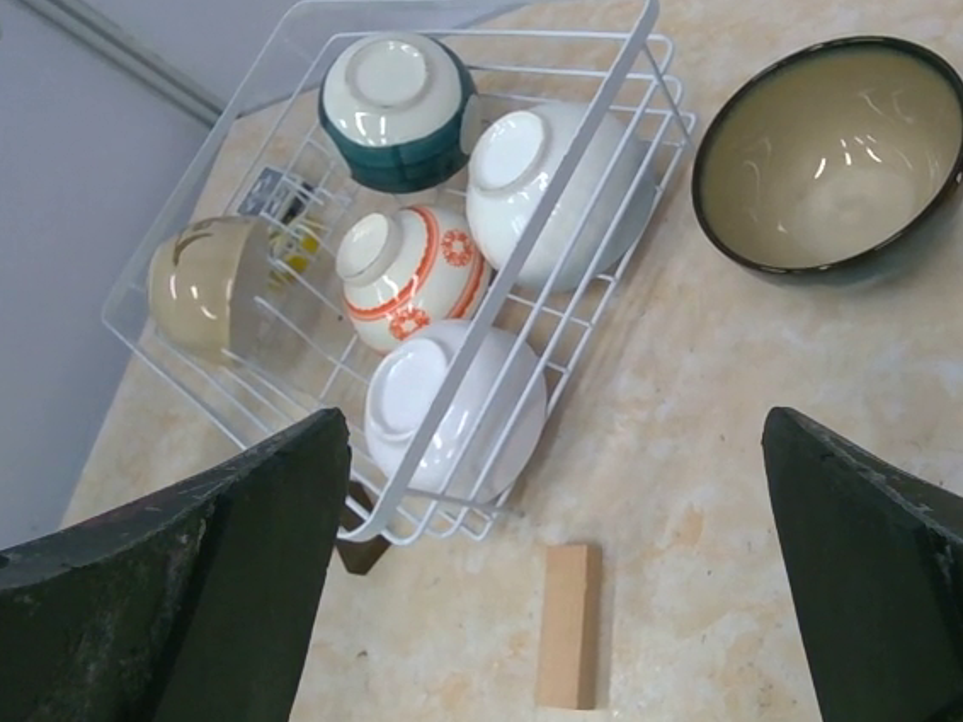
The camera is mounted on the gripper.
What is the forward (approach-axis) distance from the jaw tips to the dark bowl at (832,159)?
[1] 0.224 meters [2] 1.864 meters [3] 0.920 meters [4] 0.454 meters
1
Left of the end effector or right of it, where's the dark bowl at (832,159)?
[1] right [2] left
1
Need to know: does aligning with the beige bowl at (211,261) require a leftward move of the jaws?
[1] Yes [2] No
1
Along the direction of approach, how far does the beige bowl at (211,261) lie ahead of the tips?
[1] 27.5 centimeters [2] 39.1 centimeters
1
